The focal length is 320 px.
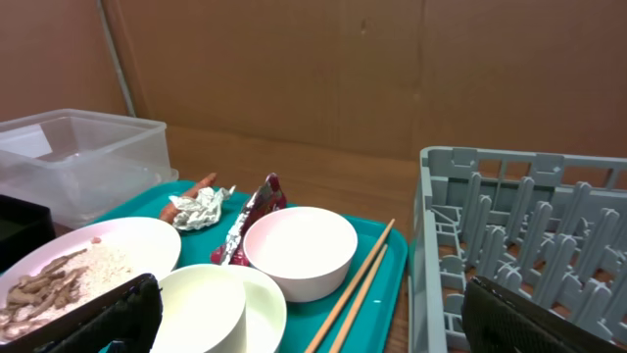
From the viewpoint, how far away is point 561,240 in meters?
0.254

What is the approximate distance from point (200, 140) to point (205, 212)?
1.256 feet

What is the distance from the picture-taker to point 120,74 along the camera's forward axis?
958 millimetres

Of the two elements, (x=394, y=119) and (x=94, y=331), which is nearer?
(x=94, y=331)

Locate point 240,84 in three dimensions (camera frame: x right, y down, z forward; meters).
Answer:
(-0.161, -0.208, 0.730)

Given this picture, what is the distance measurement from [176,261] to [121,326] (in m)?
0.296

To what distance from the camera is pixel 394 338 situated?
281 mm

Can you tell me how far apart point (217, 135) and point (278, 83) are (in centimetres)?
21.9

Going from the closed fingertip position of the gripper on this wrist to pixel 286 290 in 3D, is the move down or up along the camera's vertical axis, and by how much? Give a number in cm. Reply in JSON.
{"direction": "down", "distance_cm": 7.2}

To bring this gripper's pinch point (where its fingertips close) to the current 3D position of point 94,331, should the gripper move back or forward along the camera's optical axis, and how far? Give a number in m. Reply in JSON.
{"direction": "back", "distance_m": 0.028}

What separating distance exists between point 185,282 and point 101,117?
496 millimetres

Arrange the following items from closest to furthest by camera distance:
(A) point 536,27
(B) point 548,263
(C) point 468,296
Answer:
1. (C) point 468,296
2. (B) point 548,263
3. (A) point 536,27

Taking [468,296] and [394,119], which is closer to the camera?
[468,296]

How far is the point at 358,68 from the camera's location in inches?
23.07

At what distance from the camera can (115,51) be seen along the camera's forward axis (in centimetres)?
90.5

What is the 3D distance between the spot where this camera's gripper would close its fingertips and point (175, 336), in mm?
199

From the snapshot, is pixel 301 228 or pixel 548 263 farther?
pixel 301 228

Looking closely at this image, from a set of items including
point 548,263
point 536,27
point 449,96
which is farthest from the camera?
point 449,96

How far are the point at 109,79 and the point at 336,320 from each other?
1012 millimetres

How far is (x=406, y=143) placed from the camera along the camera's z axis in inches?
23.85

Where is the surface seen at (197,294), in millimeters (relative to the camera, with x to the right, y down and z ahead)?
(-96, 101, 269)

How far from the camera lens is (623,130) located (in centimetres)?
45.1

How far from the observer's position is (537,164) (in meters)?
0.378

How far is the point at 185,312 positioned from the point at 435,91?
49.5 centimetres

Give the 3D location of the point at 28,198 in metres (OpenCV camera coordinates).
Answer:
(-0.428, 0.035, 0.478)

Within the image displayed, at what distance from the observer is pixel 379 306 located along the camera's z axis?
0.311m

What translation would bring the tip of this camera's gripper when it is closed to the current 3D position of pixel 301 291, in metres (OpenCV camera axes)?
(-0.009, 0.073, 0.200)
